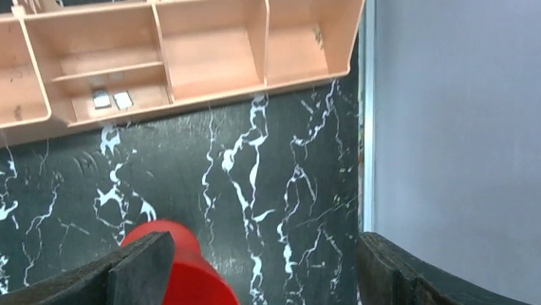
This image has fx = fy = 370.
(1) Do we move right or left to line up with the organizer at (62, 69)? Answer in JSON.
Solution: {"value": "left"}
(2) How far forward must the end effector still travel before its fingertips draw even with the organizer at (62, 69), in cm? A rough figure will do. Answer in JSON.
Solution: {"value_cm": 19}
